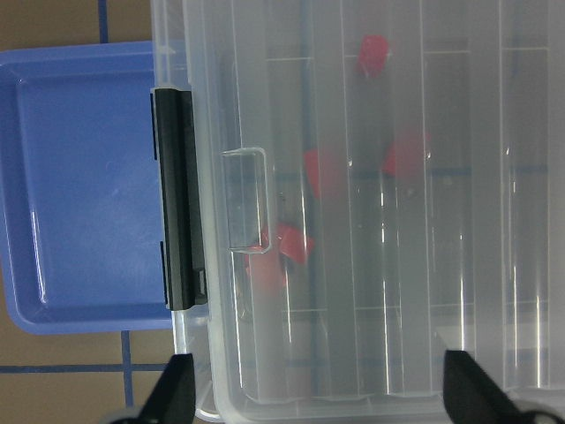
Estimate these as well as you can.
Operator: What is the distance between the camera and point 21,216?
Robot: 49.2 cm
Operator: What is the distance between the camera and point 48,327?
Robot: 49.2 cm
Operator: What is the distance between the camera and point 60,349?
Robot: 51.9 cm
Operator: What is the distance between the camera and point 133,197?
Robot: 49.7 cm
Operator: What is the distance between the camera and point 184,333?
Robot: 32.3 cm
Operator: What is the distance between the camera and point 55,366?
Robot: 52.2 cm
